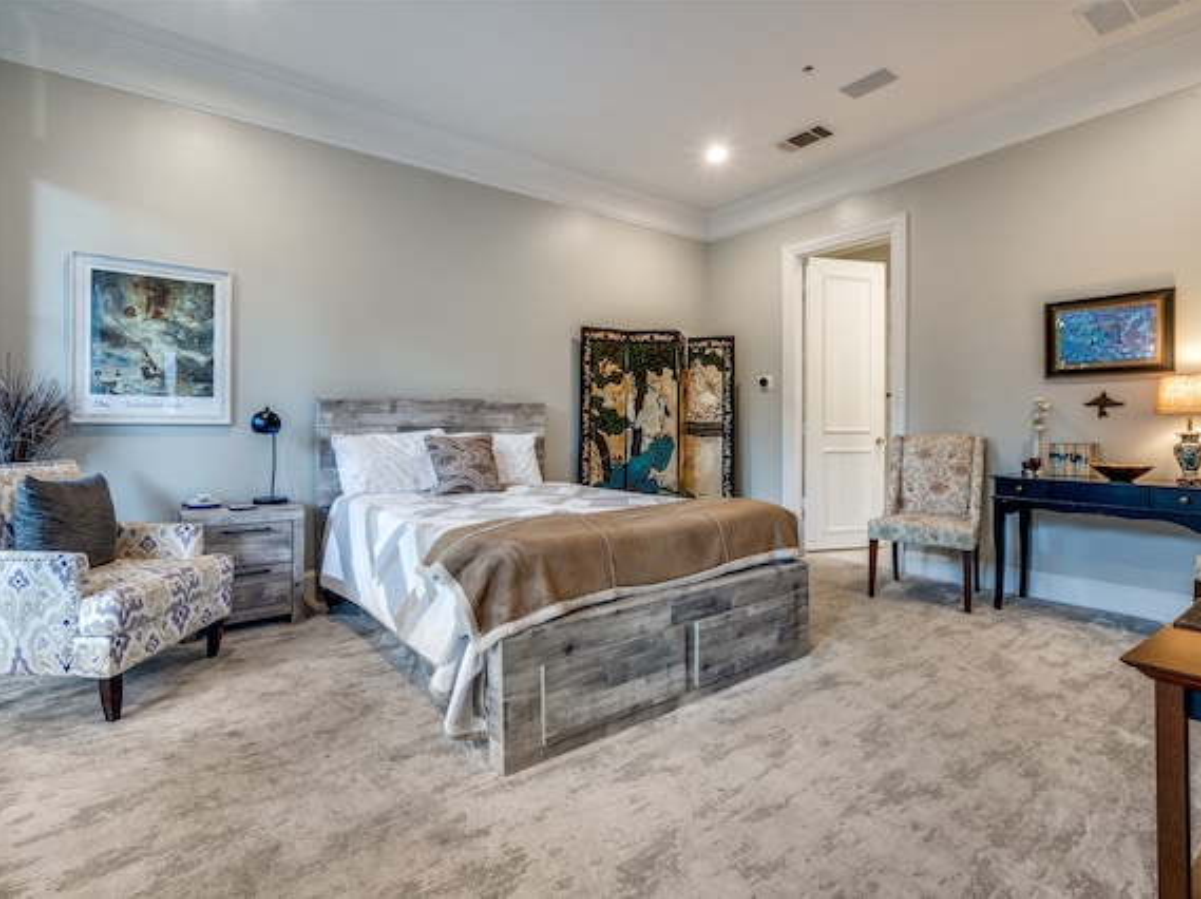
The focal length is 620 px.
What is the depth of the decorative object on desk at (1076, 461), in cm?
364.3
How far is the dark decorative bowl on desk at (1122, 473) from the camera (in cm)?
335.5
